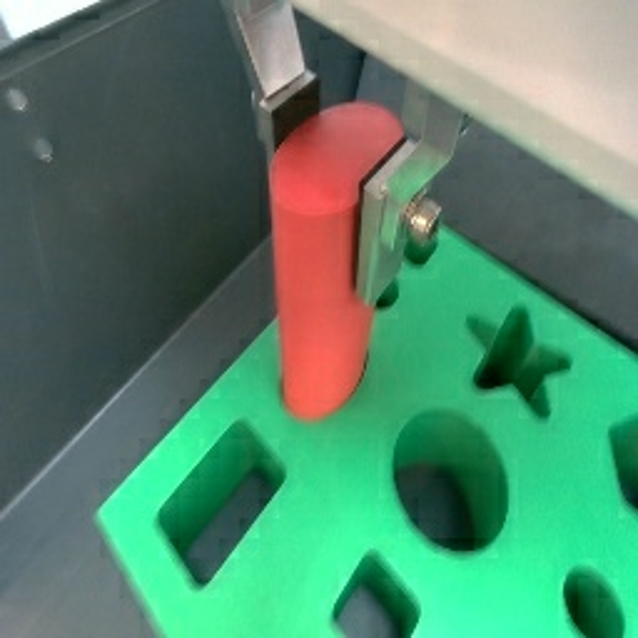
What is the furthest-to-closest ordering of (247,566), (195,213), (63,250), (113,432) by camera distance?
(195,213) → (113,432) → (63,250) → (247,566)

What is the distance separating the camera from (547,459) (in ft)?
0.598

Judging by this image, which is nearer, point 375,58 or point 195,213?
point 195,213

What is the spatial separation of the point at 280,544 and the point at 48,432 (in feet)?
0.545

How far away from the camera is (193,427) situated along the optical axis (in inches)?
7.57

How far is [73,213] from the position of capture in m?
0.222

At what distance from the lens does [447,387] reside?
20.2 cm

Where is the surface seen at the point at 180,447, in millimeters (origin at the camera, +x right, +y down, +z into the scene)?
(-63, 47, 187)

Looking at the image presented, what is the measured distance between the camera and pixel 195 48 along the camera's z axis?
252 mm

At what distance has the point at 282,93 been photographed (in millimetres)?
126

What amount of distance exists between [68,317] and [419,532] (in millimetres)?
225

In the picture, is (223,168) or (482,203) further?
(482,203)

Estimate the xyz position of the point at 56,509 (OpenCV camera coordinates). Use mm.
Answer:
(-148, 83, 222)

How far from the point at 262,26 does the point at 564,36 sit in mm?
84

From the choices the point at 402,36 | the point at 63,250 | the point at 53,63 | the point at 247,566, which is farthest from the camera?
the point at 63,250

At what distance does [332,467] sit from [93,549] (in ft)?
0.459

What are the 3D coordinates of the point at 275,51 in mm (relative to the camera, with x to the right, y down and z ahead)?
(-12, -63, 122)

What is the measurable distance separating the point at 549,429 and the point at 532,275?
13.5cm

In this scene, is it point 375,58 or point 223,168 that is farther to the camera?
point 375,58

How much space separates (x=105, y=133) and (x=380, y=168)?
0.184m

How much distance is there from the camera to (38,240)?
0.697ft

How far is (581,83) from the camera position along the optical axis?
6.3 centimetres

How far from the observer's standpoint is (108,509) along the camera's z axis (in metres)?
0.173
